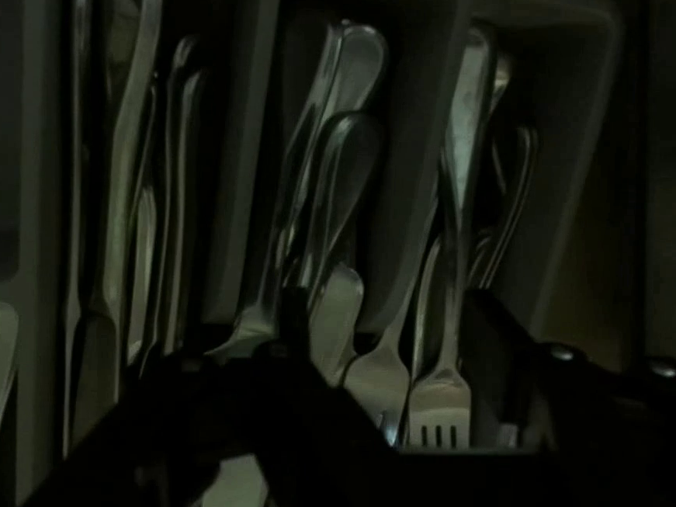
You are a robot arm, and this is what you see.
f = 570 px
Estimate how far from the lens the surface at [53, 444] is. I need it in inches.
8.1 inches, roughly.
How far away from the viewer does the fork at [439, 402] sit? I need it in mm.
The camera is 242 millimetres from the fork at [439, 402].
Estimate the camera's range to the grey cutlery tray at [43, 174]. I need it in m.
0.166 metres, roughly.
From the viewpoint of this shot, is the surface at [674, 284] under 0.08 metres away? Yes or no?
No.
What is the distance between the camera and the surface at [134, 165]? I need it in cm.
The camera is 18.6 centimetres from the surface at [134, 165].
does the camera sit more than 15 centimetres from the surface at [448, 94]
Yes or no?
Yes.
